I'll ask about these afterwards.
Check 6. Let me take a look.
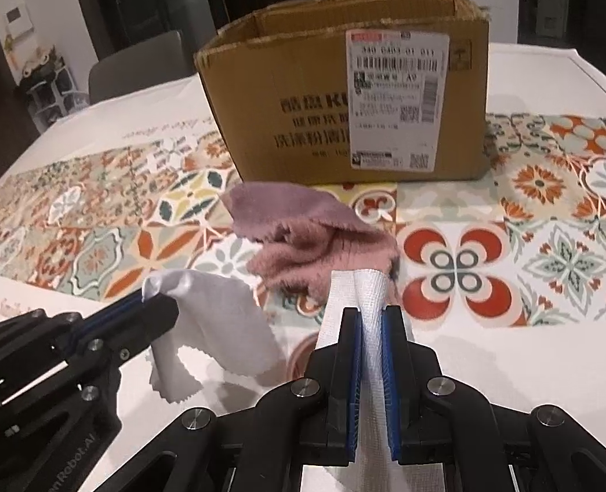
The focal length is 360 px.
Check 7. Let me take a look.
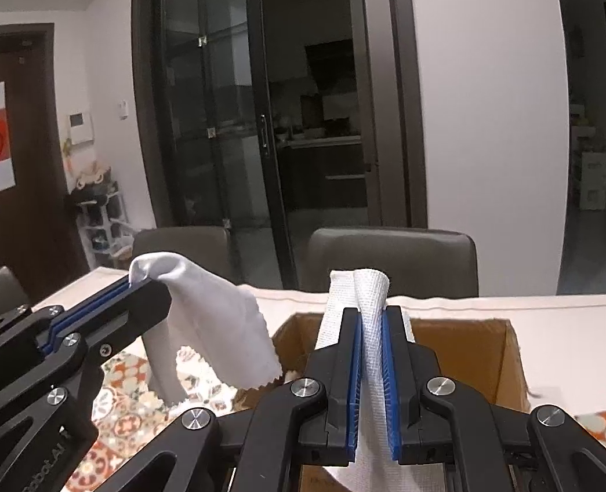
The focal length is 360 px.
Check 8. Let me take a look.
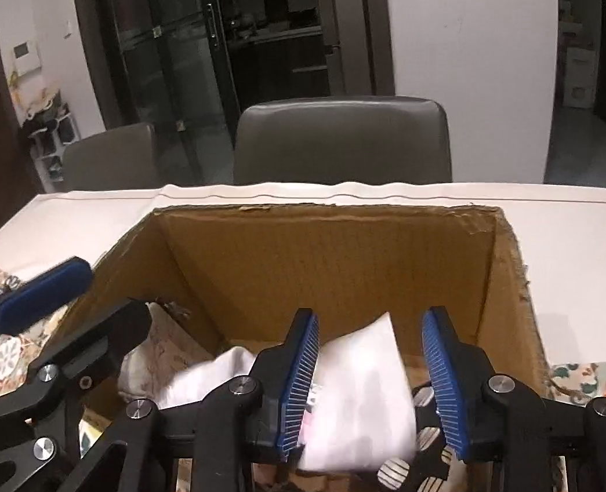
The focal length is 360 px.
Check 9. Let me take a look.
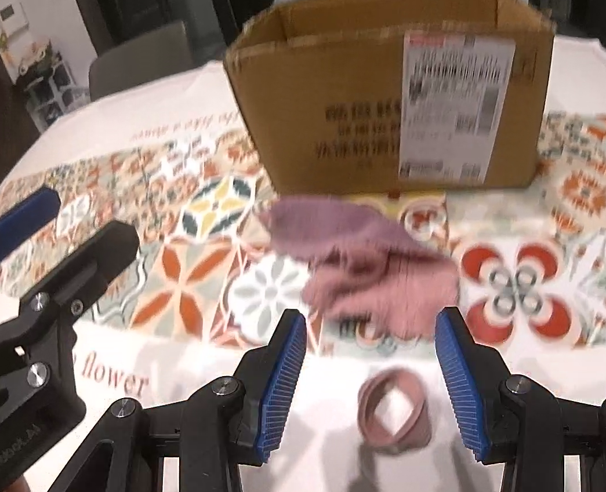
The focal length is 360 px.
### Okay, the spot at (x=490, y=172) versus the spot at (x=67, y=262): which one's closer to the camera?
spot at (x=67, y=262)

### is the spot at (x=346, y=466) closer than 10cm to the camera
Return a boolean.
false

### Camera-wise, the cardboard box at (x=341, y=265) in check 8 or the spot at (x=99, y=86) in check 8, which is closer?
cardboard box at (x=341, y=265) in check 8

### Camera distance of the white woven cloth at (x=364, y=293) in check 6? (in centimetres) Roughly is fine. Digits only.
14

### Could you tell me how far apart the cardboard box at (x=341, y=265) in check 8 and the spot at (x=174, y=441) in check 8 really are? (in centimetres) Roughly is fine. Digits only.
16

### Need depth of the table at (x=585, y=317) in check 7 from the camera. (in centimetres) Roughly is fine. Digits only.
45

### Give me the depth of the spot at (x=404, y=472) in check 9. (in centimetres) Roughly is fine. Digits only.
17

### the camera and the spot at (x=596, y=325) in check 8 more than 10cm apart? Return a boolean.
true

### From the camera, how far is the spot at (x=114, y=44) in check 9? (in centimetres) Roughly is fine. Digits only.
160

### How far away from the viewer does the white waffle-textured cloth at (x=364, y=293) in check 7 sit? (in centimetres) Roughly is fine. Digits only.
13

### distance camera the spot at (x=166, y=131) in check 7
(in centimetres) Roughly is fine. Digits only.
190

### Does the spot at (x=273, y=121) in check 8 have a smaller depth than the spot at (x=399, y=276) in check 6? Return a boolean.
false

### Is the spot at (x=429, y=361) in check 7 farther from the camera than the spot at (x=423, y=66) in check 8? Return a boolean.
false

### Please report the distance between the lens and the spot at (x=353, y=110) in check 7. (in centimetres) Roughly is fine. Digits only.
346

